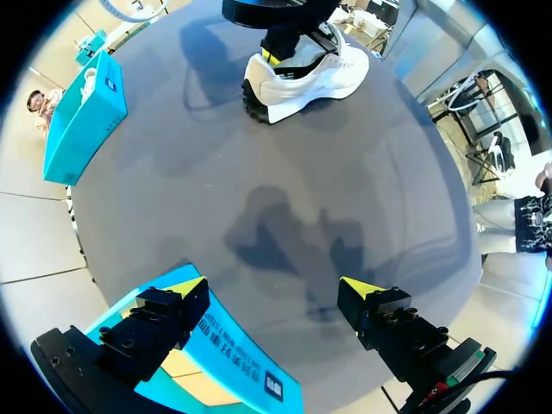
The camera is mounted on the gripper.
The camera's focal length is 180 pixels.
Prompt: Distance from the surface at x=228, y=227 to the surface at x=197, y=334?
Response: A straight line from the surface at x=197, y=334 to the surface at x=228, y=227 would be 17.1 cm long.

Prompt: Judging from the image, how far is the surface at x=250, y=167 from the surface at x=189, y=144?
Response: From the surface at x=250, y=167 to the surface at x=189, y=144 it is 12.9 cm.

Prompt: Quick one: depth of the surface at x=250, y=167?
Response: The depth of the surface at x=250, y=167 is 29.2 cm.

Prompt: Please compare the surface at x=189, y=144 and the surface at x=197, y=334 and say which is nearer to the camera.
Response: Of the surface at x=189, y=144 and the surface at x=197, y=334, the one in front from the camera's view is the surface at x=197, y=334.

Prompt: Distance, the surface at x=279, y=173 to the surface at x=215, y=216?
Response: Taking depth into account, the surface at x=279, y=173 and the surface at x=215, y=216 are 12.6 cm apart.

